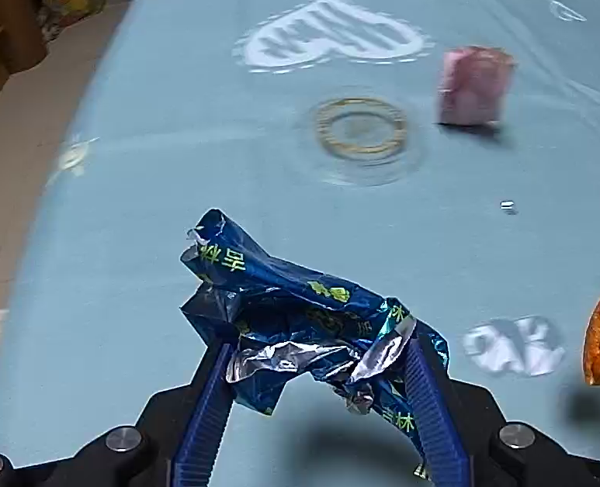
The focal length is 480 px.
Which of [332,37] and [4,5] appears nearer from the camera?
[332,37]

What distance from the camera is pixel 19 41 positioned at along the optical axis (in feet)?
5.818

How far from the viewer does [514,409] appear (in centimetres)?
19.0

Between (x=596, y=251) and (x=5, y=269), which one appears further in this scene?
(x=5, y=269)

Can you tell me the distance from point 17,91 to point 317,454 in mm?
2153

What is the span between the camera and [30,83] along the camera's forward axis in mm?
1794

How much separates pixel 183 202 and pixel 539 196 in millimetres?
215

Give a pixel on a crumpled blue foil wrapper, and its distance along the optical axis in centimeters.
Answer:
[297, 321], 11.6 centimeters

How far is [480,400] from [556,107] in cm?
31.9

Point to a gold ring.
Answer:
(359, 127)

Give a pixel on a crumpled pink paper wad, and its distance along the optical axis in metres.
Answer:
[472,84], 0.269 metres

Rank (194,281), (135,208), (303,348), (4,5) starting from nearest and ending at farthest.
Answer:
(303,348) → (194,281) → (135,208) → (4,5)

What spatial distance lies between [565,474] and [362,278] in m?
0.175

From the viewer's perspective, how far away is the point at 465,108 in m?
0.287

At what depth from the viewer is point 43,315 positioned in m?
0.228

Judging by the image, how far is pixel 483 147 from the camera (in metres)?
0.294

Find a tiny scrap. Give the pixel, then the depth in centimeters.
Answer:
(508, 208), 26.2 centimeters

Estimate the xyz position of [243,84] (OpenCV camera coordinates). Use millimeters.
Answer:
(-43, -119, 343)

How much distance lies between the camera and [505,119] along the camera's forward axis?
31.3cm

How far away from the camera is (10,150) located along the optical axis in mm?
1513

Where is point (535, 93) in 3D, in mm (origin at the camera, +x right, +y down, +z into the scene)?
(188, -119, 334)

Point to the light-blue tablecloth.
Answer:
[243,166]
